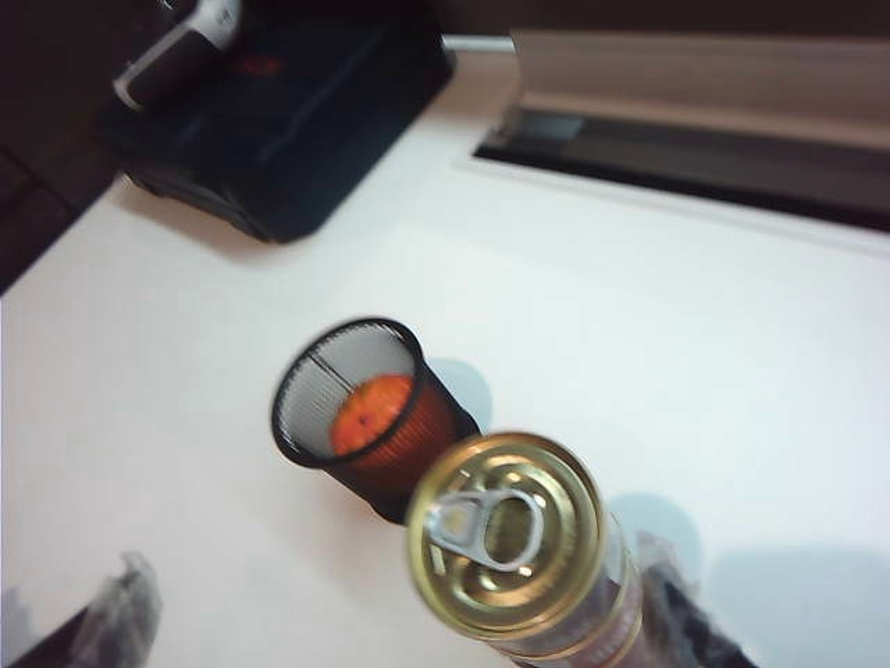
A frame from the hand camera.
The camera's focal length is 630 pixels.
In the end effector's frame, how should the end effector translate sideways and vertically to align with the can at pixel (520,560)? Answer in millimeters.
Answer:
Right by 25 millimeters; down by 52 millimeters.
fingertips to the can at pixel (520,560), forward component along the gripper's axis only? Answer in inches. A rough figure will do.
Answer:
2 inches.
